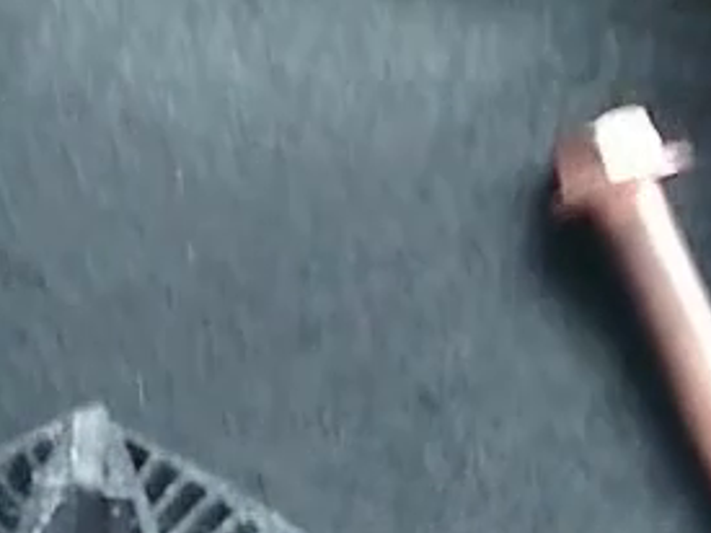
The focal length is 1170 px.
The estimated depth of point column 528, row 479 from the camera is 16.1 centimeters.
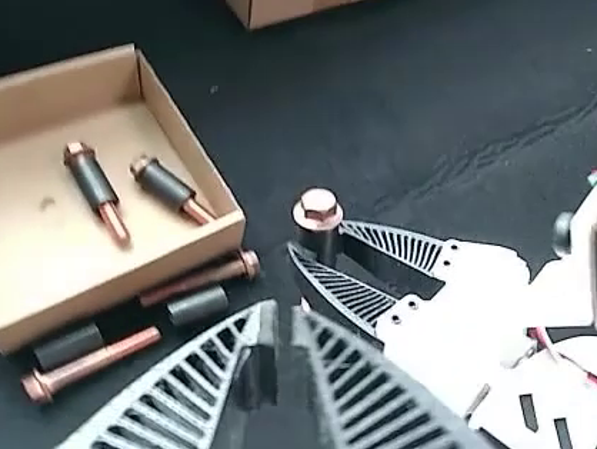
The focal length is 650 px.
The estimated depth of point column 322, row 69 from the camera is 55.1 centimeters.
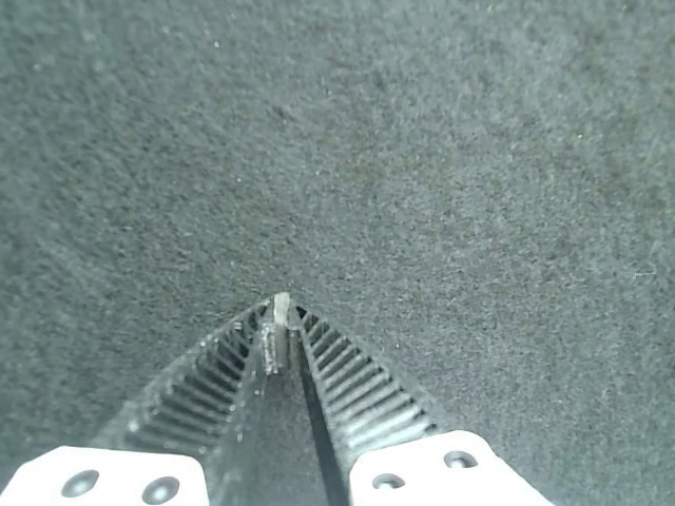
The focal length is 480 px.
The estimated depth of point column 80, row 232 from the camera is 11.6 centimeters.
